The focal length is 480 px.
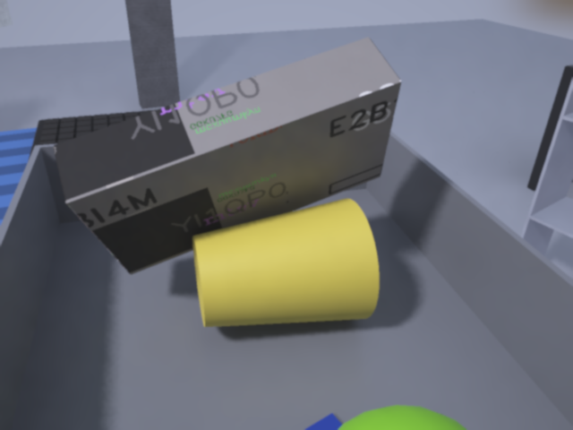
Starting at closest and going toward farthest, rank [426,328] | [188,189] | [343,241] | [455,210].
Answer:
[188,189], [343,241], [426,328], [455,210]

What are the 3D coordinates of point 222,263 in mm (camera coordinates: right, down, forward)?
(-36, 28, 274)

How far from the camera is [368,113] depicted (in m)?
0.272

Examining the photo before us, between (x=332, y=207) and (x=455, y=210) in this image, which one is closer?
(x=332, y=207)

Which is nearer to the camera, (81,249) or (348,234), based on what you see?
(348,234)

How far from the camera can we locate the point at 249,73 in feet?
10.998

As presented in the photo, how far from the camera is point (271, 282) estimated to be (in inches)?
10.85

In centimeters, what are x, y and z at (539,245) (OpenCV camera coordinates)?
(71.1, 8.7, 135.9)

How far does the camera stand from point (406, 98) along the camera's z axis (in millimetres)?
2940

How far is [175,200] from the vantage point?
0.267 meters

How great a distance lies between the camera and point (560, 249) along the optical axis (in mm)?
1580

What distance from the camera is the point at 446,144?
232.2cm

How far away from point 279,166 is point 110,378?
0.159 meters

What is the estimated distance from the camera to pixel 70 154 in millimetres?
247

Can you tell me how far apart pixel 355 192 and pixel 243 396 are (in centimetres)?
26.4

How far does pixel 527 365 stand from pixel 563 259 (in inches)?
56.83

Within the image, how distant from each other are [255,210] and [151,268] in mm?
113
